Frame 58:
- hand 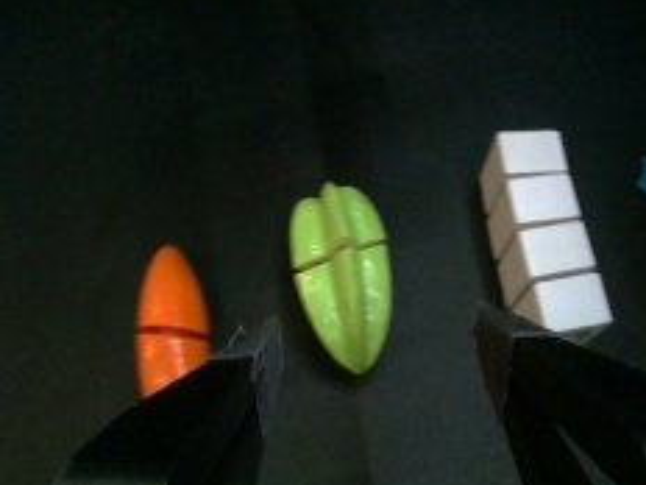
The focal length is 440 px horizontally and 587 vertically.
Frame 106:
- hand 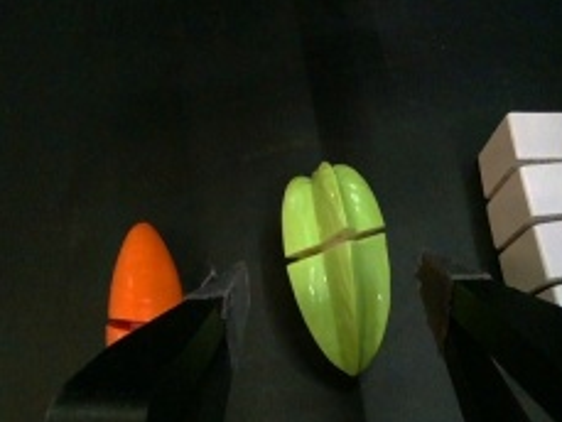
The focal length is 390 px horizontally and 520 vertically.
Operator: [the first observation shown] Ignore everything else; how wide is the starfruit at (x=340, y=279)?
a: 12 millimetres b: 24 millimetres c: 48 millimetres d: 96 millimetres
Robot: c
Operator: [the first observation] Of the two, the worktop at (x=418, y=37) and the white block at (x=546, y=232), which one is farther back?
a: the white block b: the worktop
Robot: b
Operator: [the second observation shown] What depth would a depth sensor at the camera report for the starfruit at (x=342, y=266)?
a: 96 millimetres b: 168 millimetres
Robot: b
